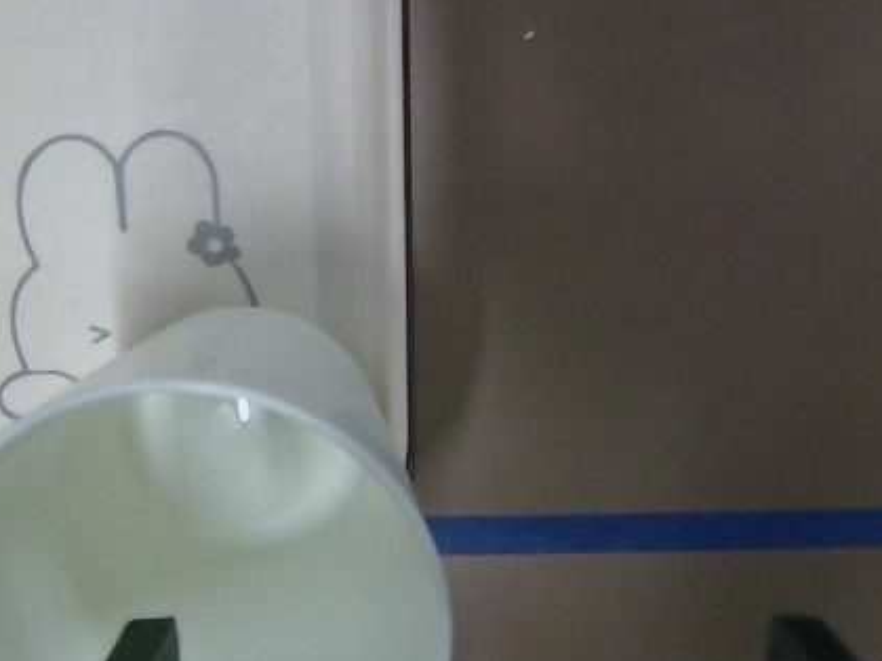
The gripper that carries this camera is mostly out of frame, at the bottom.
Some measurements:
The left-right offset of the brown paper table cover seen at (739, 158) with respect to the end effector is 0.058 m right.
The axial distance from the jaws to the brown paper table cover seen at (739, 158) is 0.059 m.
Lining my fingers up with the bunny drawing seen at (121, 253) takes a sideways move of 0.074 m left.
The fingertips would draw level with the bunny drawing seen at (121, 253) after a forward move of 0.054 m.
The gripper, to aim squarely at the brown paper table cover seen at (739, 158), must move in the image up.
